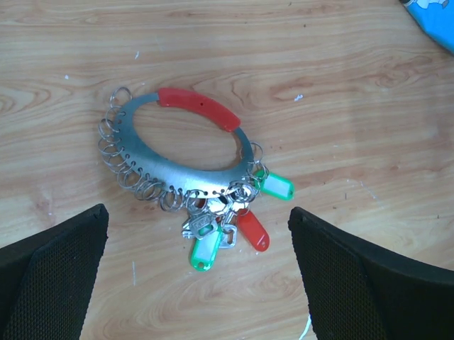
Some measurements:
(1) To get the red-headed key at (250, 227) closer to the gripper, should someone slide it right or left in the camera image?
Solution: Left
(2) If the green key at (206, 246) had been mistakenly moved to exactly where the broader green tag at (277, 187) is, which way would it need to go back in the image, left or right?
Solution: Left
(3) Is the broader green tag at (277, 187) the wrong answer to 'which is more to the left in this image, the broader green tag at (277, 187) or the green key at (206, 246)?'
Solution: Yes
